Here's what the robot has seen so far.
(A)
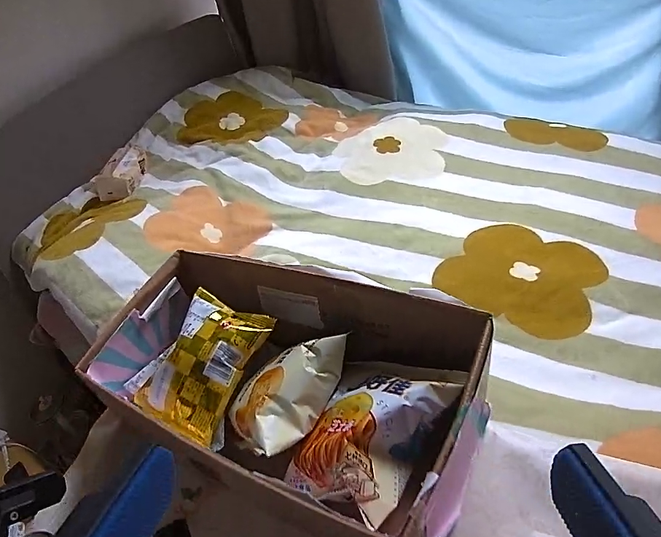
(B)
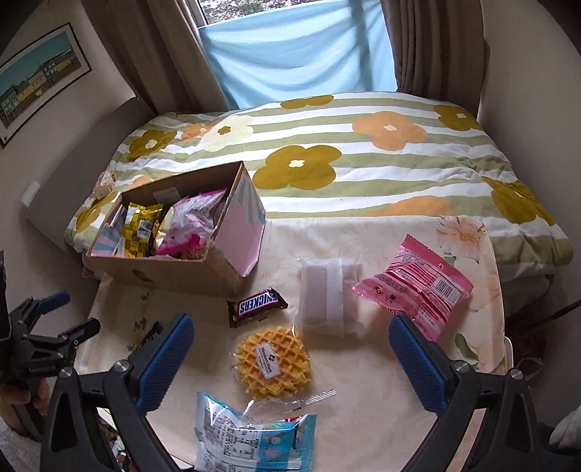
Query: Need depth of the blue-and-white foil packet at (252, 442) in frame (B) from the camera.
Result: 15.4 cm.
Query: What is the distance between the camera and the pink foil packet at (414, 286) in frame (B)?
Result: 20.7 cm.
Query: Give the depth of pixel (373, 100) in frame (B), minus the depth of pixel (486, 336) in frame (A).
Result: 61.8 cm.
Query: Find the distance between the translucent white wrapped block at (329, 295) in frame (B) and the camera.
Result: 25.0 cm.
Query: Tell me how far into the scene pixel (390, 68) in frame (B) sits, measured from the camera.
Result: 99.9 cm.
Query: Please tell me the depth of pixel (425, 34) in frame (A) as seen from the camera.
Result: 133.2 cm.
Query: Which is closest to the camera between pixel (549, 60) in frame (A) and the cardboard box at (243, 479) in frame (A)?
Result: The cardboard box at (243, 479) in frame (A).
